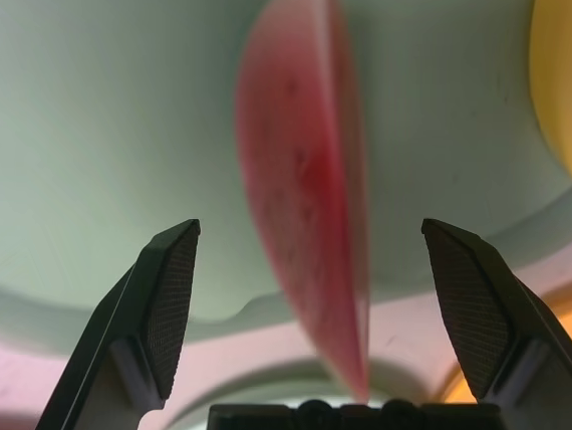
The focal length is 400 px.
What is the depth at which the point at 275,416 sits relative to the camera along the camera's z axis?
6.4cm

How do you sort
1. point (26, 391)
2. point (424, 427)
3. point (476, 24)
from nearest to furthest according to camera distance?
1. point (424, 427)
2. point (476, 24)
3. point (26, 391)

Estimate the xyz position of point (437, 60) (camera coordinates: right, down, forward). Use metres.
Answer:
(0.055, -0.057, 0.145)

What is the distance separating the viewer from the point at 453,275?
10.7cm

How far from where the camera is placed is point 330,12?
0.131 m

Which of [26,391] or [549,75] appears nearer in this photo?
[549,75]

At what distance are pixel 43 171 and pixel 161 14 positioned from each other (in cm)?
7.3

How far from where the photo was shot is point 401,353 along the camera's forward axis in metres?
0.221

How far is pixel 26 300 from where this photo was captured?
0.566 ft

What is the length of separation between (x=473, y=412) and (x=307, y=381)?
6.59 inches

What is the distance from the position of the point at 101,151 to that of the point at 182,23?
0.055m

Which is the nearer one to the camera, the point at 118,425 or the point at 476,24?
the point at 118,425

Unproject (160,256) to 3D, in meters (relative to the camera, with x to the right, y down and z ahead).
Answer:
(-0.030, 0.010, 0.095)

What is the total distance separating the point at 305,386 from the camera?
222mm

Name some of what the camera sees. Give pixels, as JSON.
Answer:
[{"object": "watermelon wedge", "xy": [304, 159]}]

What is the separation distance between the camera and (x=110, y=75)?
132 millimetres

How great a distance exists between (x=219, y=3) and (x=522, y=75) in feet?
0.383

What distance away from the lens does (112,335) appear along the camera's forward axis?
75 mm
